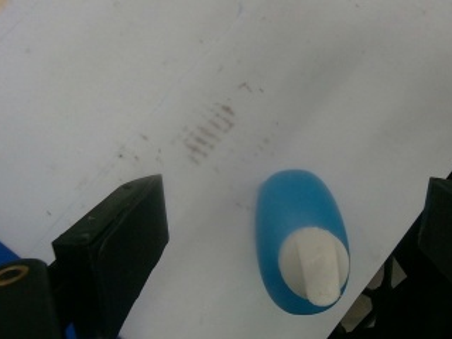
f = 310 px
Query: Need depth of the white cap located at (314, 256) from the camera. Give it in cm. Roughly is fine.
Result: 14 centimeters.
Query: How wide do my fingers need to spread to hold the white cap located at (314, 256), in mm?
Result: 33 millimeters.
